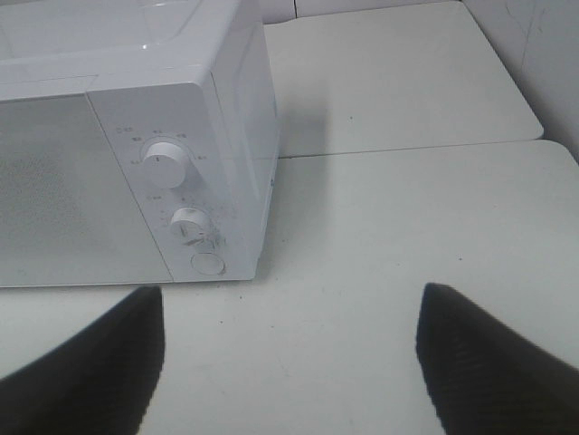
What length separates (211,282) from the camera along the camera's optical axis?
1.718 ft

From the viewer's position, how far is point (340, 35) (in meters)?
1.009

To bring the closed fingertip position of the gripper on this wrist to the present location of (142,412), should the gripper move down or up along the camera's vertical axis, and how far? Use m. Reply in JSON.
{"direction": "down", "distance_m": 0.019}

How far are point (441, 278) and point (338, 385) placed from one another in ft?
0.531

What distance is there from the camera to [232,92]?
431mm

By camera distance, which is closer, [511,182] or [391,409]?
[391,409]

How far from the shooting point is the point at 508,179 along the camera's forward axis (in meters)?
0.585

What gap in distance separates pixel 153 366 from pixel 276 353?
1.147ft

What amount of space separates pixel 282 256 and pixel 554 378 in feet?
1.532

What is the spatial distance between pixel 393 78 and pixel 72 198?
600 mm

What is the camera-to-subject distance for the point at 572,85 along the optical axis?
0.621m

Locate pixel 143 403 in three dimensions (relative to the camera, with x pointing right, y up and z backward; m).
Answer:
(-0.034, -0.048, -0.106)

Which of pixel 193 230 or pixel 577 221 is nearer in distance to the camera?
pixel 193 230

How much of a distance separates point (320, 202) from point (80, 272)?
301 millimetres

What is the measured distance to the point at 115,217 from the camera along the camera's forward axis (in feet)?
1.470

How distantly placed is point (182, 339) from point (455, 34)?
0.804 metres

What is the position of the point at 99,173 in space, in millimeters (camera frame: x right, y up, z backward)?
(-172, 24, -411)

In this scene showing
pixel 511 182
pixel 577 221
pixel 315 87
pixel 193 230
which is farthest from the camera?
pixel 315 87

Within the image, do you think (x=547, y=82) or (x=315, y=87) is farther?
(x=315, y=87)

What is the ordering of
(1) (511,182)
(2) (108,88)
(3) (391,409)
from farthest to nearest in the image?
(1) (511,182), (3) (391,409), (2) (108,88)

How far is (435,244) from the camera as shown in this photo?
52.0 centimetres

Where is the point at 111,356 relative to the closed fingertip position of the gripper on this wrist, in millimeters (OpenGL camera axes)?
(-34, 1, 32)

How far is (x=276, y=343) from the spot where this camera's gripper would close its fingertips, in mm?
350

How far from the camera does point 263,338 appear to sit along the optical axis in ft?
1.502

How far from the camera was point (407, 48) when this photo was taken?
91.3 centimetres

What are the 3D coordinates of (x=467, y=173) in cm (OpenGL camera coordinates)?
(23.7, 3.5, -60.5)

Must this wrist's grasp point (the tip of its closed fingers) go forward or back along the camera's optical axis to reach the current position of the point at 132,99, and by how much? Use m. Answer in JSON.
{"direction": "forward", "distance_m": 0.236}
